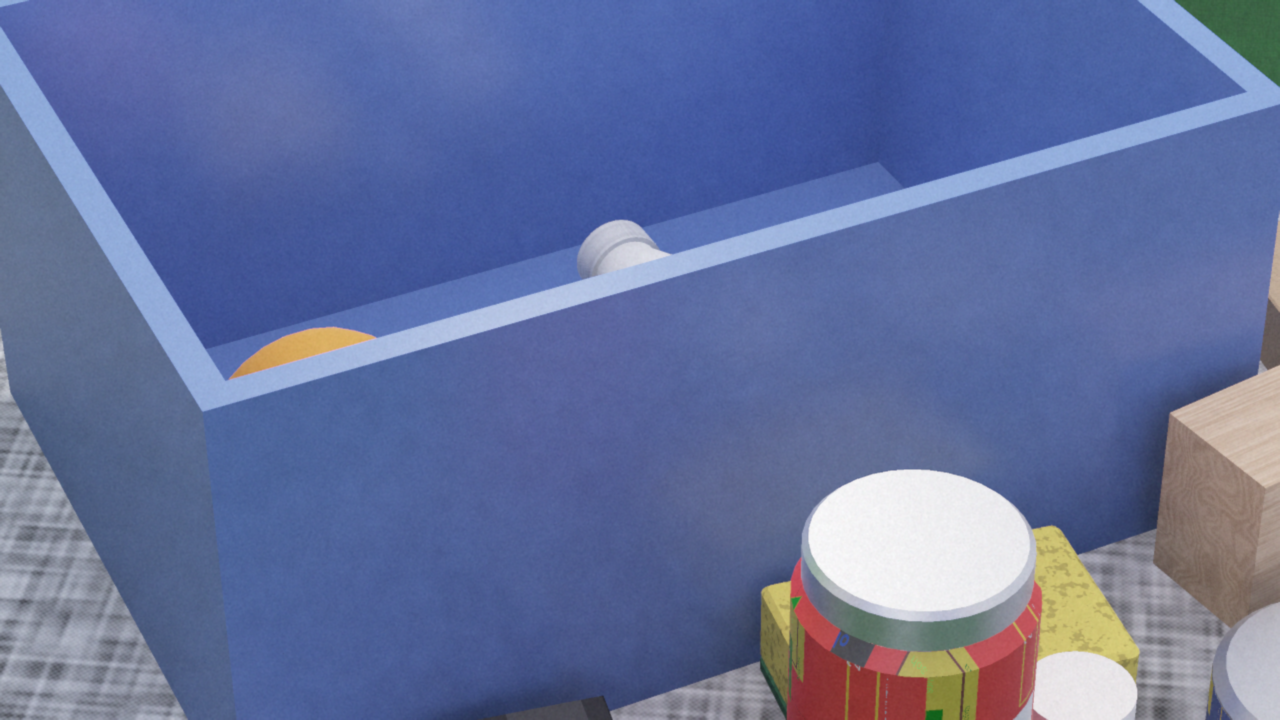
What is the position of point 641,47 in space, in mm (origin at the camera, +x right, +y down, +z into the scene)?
(1, -121, 1260)

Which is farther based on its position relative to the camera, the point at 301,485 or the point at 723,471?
the point at 723,471

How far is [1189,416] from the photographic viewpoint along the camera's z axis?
1104 mm

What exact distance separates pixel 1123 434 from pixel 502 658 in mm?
235

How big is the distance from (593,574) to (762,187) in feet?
1.05

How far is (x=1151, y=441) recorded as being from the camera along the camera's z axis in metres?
1.13

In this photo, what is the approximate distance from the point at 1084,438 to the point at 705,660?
0.15 meters

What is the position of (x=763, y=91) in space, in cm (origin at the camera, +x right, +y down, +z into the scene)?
(4.9, -10.7, 130.0)

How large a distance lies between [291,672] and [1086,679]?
24.8 centimetres

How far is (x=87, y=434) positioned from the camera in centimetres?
111.2

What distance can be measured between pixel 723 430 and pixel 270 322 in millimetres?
276

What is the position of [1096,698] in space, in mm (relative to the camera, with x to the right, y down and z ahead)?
(141, 105, 1007)

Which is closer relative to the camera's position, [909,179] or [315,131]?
[315,131]

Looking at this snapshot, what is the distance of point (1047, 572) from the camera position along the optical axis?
1.09m

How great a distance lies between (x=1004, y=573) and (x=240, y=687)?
25.0cm

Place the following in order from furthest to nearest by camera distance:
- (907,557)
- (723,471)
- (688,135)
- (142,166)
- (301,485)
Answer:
(688,135), (142,166), (723,471), (301,485), (907,557)

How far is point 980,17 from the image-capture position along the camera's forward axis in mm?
1233

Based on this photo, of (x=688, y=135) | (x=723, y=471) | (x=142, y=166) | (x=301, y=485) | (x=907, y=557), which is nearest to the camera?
(x=907, y=557)

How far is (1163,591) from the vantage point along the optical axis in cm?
113.3

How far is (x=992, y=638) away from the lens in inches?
35.74

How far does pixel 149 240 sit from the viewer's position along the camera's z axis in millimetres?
1208

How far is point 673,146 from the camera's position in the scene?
1.29m

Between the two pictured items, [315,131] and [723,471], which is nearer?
[723,471]
